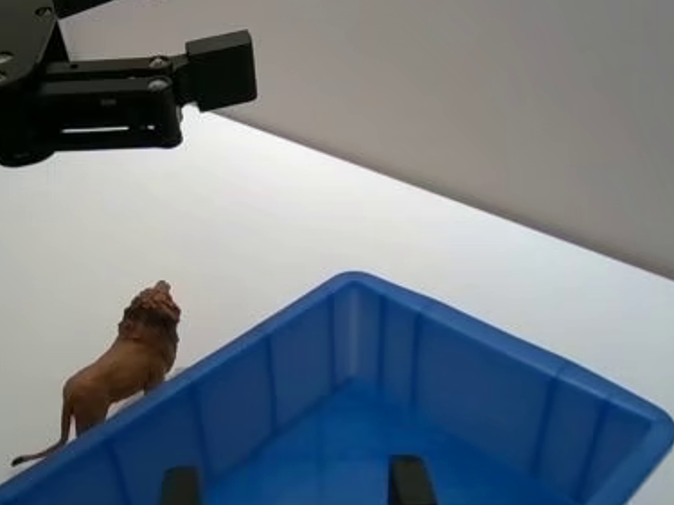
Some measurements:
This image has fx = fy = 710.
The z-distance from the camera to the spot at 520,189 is 22.2 inches.
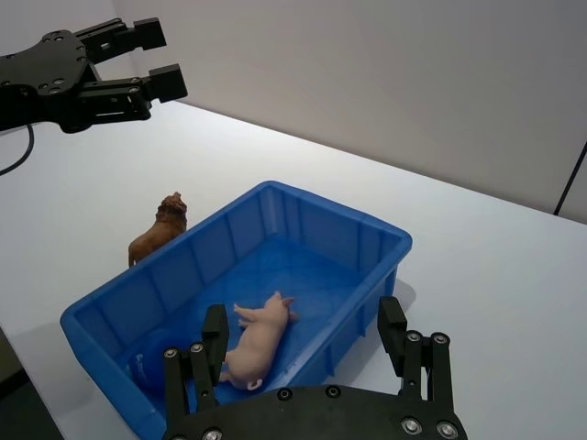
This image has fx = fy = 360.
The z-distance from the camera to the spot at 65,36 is 9.4 inches.
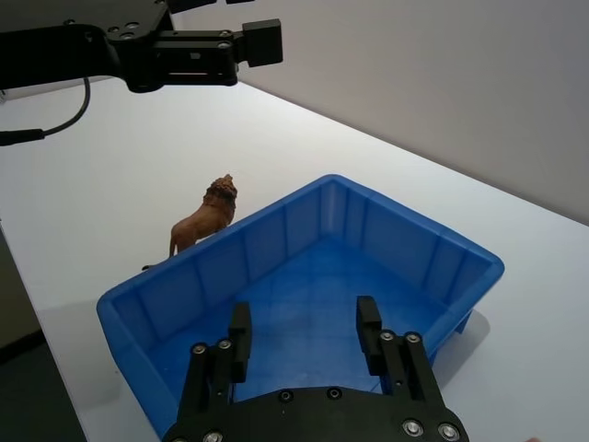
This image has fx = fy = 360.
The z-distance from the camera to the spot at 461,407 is 10.0 inches.
